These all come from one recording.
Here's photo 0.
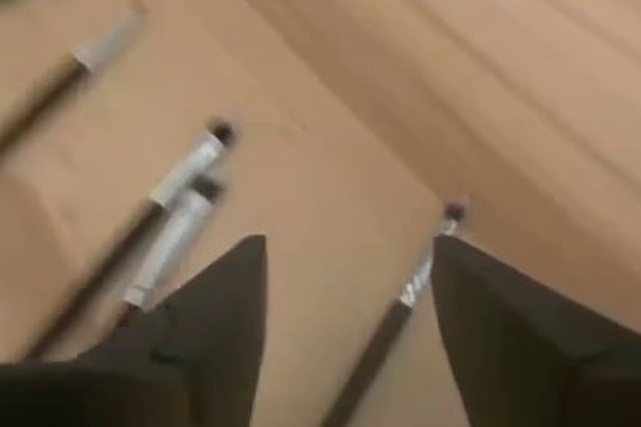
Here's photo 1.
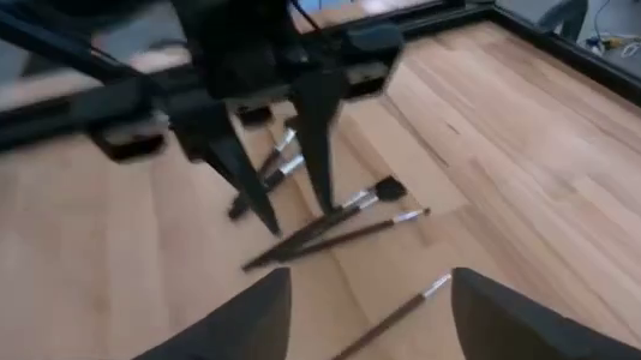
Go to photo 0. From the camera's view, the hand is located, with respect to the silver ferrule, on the right.
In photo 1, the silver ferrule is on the right.
